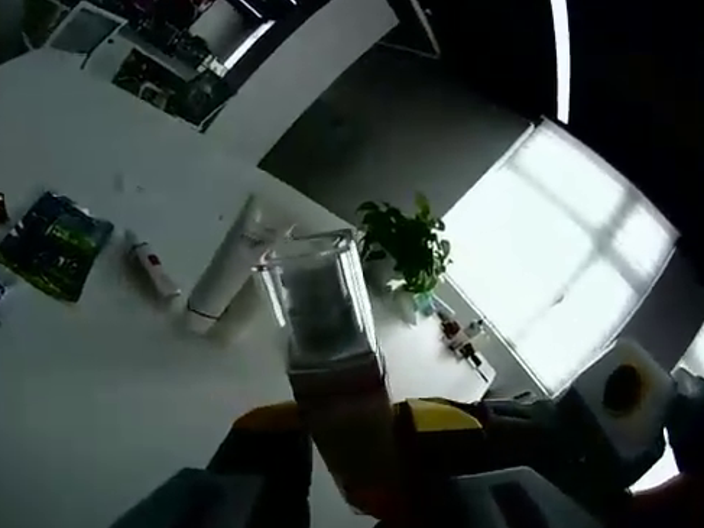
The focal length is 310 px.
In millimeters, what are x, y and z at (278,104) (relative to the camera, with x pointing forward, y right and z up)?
(2627, -722, 1543)

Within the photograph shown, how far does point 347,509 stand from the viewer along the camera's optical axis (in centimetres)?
26.1

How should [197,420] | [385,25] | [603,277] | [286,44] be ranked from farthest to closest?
[385,25]
[286,44]
[603,277]
[197,420]

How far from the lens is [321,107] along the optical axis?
3.486 m

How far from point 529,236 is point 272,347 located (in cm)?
238.5

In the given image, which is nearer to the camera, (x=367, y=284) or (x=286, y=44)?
(x=367, y=284)

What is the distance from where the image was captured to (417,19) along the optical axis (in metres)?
2.395

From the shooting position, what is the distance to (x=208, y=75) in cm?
175.9

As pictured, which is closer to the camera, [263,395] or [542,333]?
[263,395]

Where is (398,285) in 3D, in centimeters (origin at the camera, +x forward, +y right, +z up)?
(113.4, 17.3, -8.1)

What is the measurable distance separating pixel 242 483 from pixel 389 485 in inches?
2.16

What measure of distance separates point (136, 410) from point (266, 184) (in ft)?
3.214

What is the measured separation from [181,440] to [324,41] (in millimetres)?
3112

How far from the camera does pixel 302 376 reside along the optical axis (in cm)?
8.4

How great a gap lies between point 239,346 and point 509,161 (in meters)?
2.763

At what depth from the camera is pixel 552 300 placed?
1978 millimetres

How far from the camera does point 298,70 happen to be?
2.449 m

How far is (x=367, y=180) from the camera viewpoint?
9.906 feet

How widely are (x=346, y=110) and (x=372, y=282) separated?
9.647ft

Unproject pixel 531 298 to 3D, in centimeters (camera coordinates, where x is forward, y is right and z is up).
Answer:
(208.2, 139.7, -27.2)

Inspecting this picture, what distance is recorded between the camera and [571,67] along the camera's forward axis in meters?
1.329

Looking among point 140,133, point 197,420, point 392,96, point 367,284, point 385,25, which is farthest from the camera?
point 392,96
